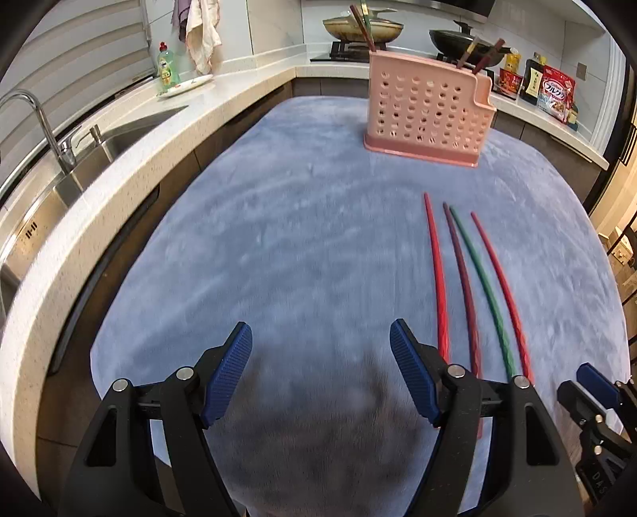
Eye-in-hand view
Identify whichever of the surface at <402, 192> and the surface at <287, 86> lies farther from the camera.
I'd go with the surface at <287, 86>.
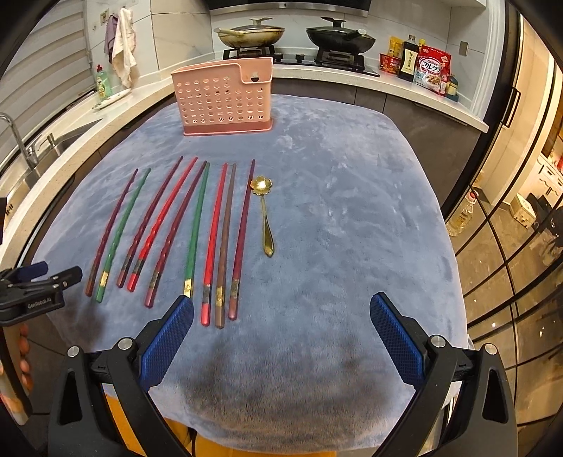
Identify whichever of the surface at <448, 213> and the surface at <228, 375> lies farther from the camera.
I'd go with the surface at <448, 213>.
